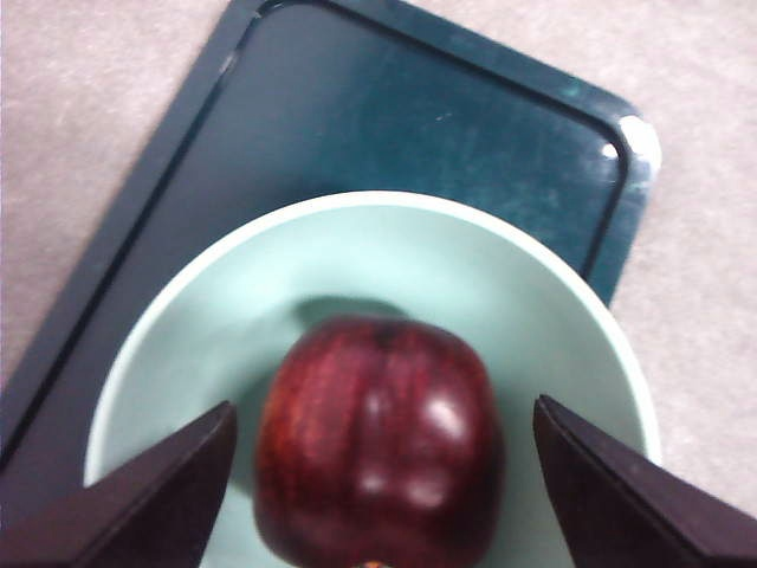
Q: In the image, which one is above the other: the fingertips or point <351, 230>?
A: In the image, point <351, 230> is above the fingertips.
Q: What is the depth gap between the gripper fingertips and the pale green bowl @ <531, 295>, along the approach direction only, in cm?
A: That'd be 2.7 cm.
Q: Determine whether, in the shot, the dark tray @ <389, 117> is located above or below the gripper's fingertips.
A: The dark tray @ <389, 117> appears above the gripper's fingertips in the shot.
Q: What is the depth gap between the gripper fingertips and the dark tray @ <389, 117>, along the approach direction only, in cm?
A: That'd be 10.0 cm.
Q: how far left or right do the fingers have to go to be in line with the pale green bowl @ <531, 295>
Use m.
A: 0.037 m right, roughly.
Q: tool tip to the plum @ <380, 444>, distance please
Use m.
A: 0.007 m.
